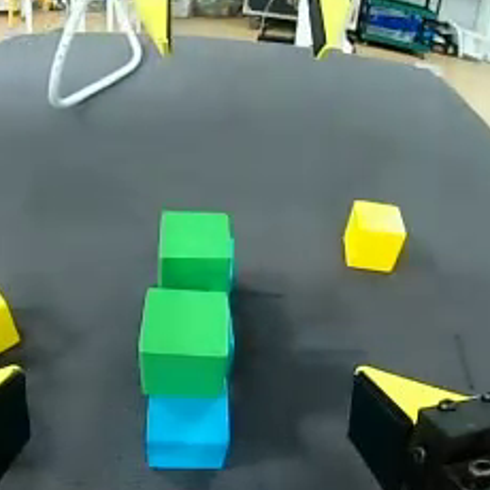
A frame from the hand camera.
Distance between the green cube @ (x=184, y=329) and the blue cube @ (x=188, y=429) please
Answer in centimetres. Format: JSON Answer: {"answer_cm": 3.9}
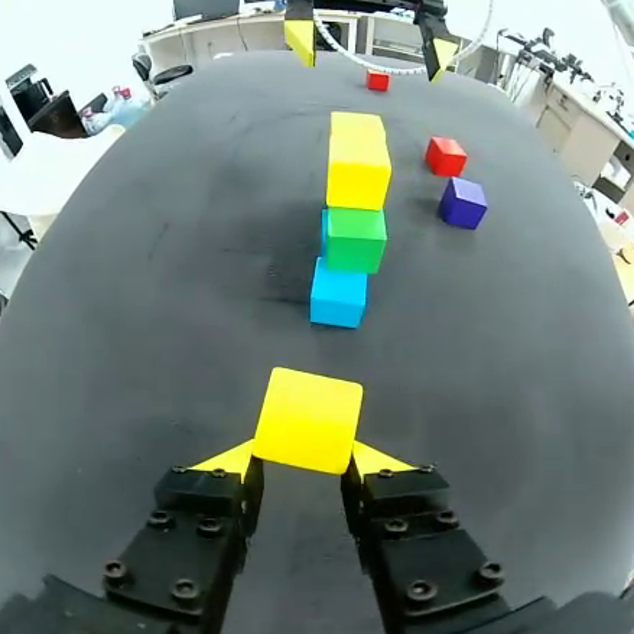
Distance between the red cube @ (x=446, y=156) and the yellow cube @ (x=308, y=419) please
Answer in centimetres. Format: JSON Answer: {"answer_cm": 28.0}
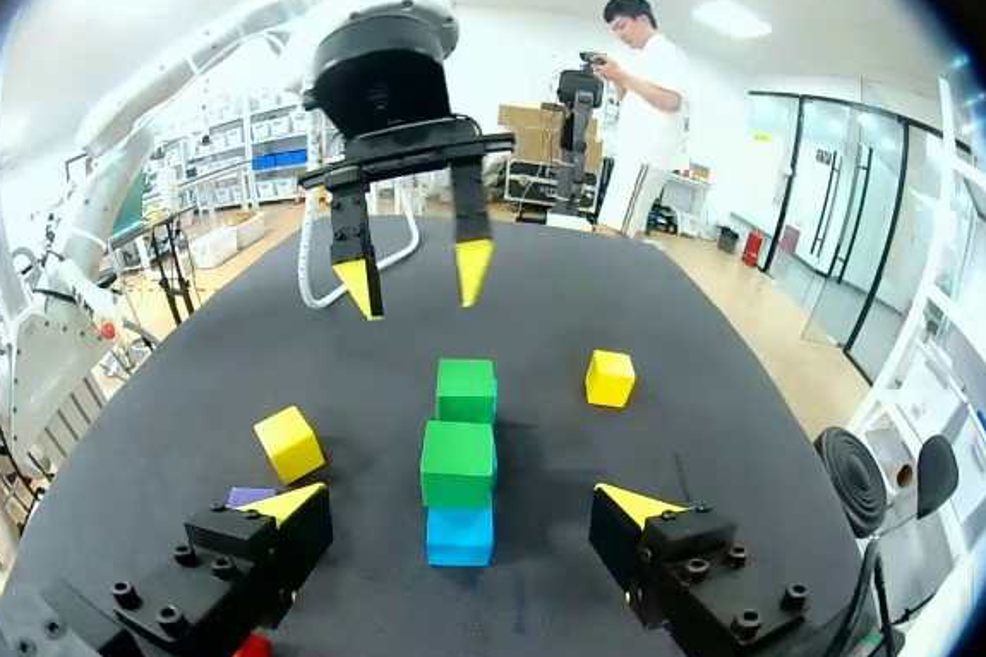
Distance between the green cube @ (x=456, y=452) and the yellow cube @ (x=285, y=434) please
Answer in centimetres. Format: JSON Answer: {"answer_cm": 10.5}
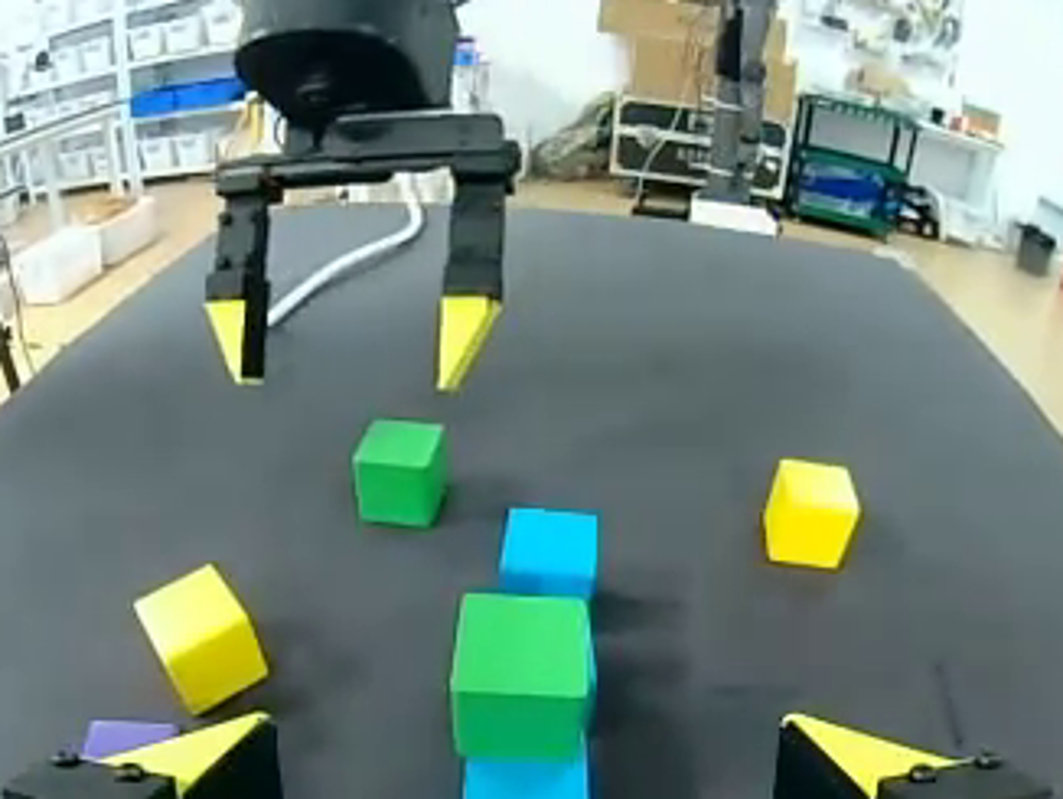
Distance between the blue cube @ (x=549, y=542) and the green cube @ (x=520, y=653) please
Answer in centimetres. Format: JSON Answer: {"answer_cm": 7.6}
